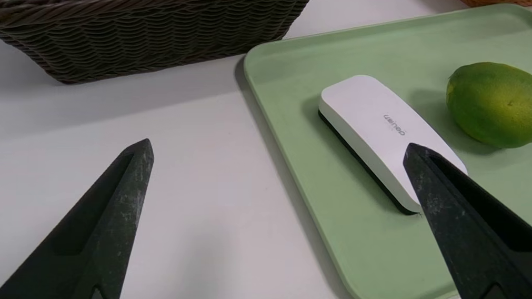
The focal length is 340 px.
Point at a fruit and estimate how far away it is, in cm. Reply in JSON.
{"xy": [500, 101], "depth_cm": 26.2}
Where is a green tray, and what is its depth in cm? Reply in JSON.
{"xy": [411, 51], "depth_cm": 37.2}
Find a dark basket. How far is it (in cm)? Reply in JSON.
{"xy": [100, 23], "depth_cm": 24.6}
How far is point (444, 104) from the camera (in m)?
0.332
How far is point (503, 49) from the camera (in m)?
0.387
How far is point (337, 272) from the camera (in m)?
0.238
